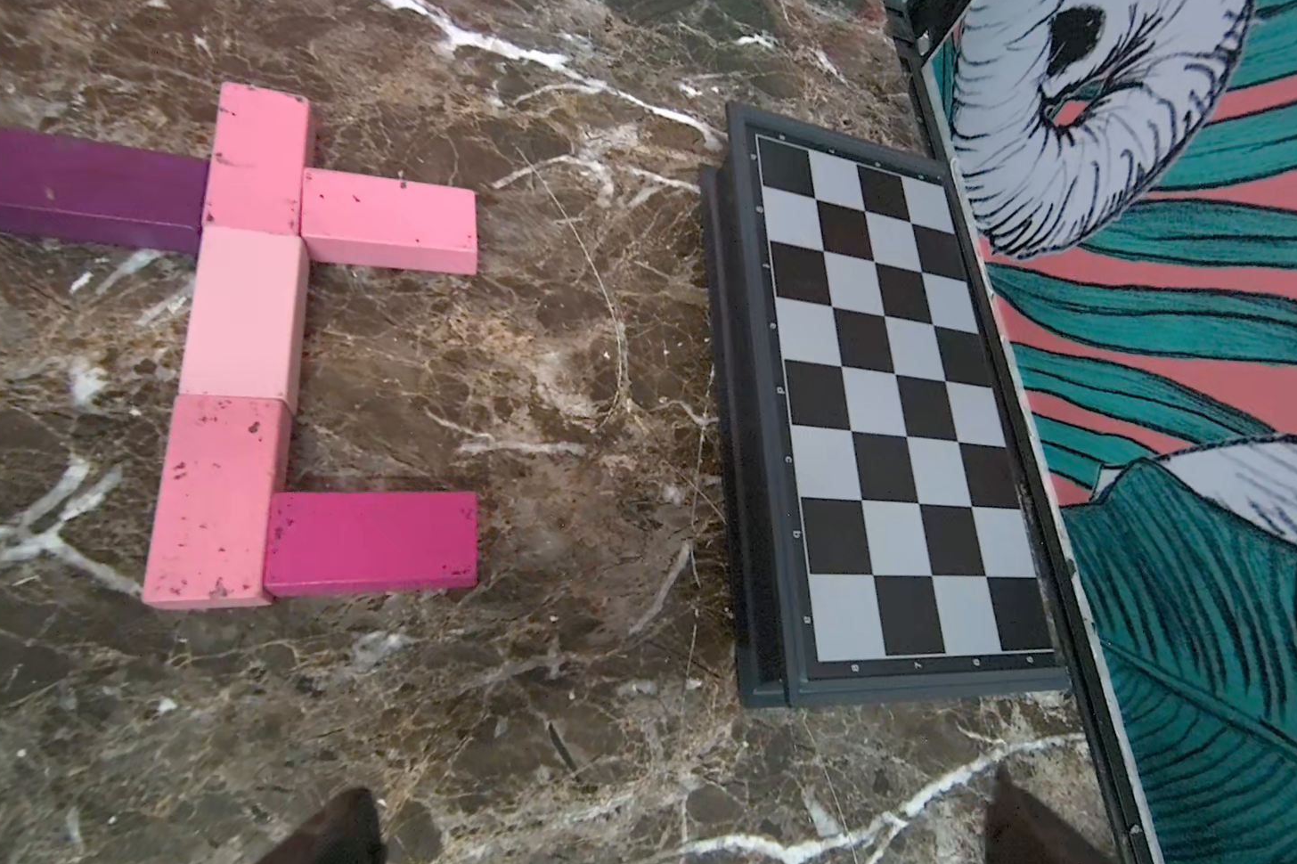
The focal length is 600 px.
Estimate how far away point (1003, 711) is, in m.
0.275
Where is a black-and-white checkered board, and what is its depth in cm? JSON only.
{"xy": [920, 568], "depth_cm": 23.5}
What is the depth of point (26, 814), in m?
0.157
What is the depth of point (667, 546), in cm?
24.2
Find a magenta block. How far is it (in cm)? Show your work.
Pixel: (350, 542)
Opposite edges: (370, 493), (370, 592)
Span in pixels = 592 - 493 = 99 px
Physical span ~ 3.0 cm
Distance = focal length * physical span / span in pixels = 600 * 3.0 / 99 = 18.2 cm
